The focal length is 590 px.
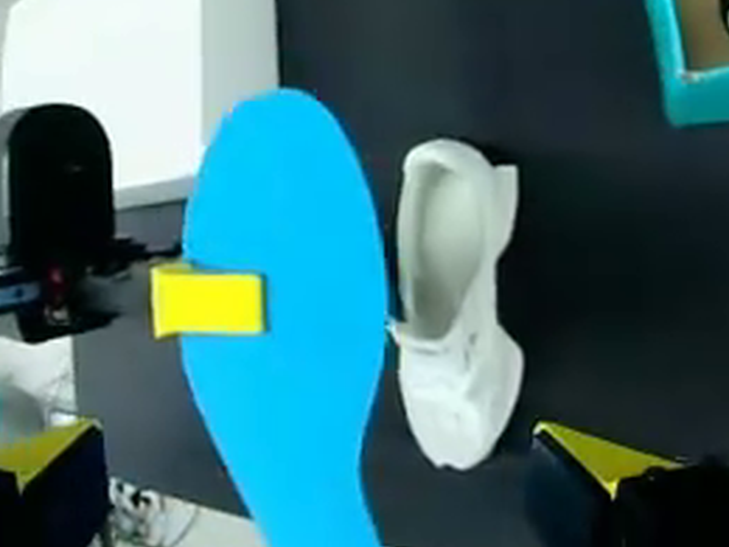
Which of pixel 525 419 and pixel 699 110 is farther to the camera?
pixel 525 419

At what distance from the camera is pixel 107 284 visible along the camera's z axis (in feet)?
0.738

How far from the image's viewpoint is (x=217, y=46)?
1.766 feet

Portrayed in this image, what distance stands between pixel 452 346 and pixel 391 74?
305 mm

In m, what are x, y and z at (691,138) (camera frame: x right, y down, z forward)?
(0.292, -0.113, 0.461)

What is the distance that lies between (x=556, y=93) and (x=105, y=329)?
657 mm

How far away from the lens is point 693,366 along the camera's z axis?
468 millimetres

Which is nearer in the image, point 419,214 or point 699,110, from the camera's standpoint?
point 699,110

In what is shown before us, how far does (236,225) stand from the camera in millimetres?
216

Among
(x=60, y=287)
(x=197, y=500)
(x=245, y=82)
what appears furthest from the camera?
(x=197, y=500)

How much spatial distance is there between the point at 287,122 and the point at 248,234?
0.044 meters

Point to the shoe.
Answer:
[455, 301]

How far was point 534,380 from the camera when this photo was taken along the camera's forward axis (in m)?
0.533

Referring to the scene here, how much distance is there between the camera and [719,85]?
33.9 cm

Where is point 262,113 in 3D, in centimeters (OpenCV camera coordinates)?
(-3.7, -5.8, 20.8)

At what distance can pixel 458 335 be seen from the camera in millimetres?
422

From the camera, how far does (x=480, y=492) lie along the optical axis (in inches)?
21.95

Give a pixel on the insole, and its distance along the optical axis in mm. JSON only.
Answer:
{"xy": [284, 363], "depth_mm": 219}

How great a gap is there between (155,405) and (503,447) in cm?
45.4
